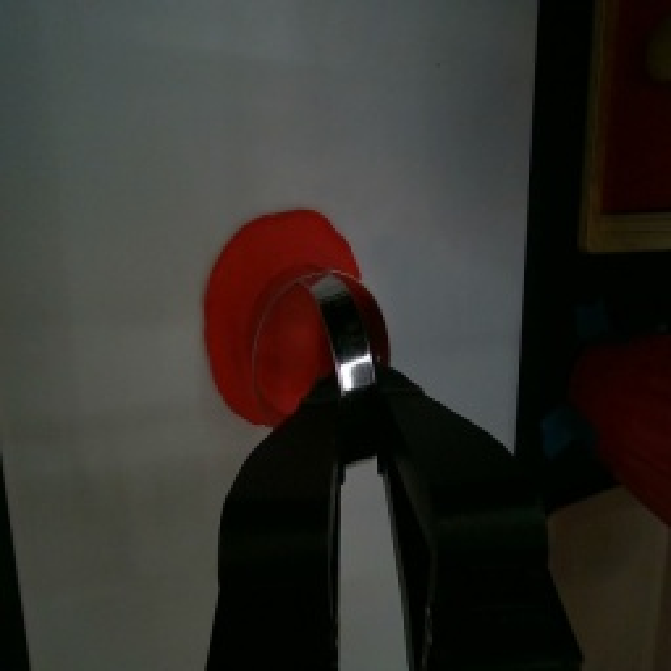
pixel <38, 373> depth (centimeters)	19.6
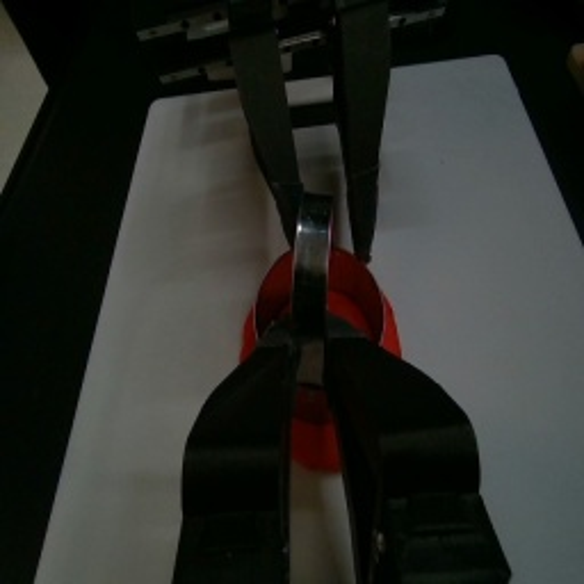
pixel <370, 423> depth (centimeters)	7.9
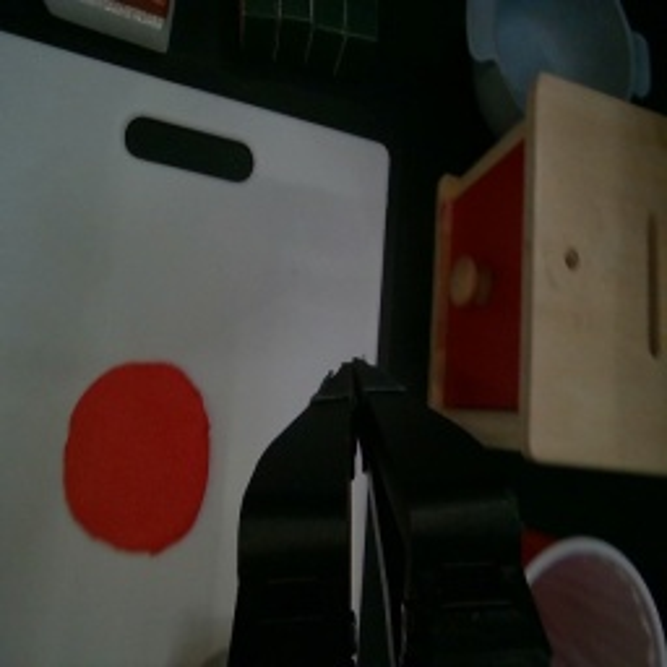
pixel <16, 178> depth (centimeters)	25.5
